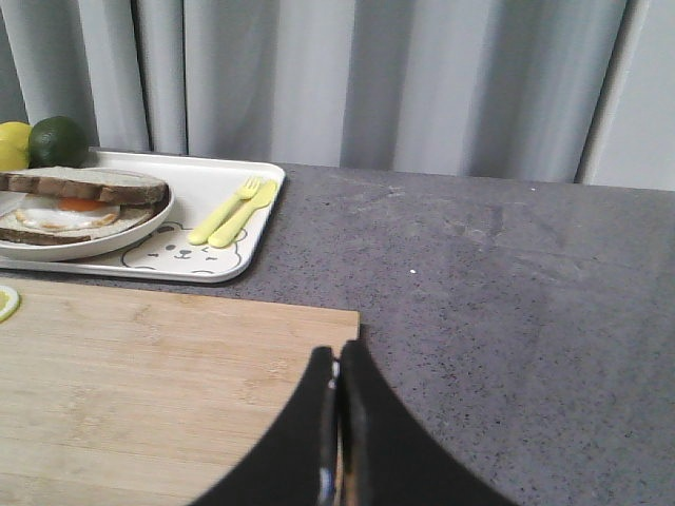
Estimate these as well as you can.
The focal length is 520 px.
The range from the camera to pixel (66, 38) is 72.3 centimetres.
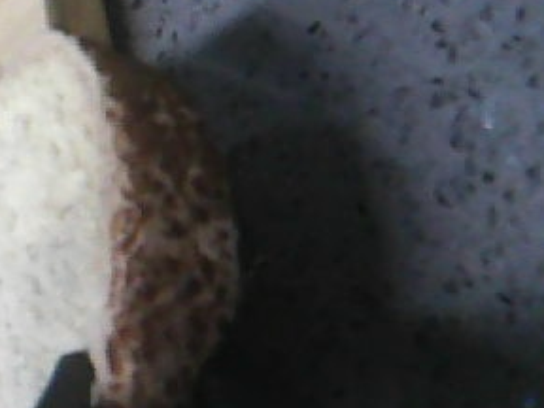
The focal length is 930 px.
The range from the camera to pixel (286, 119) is 15.2 centimetres.
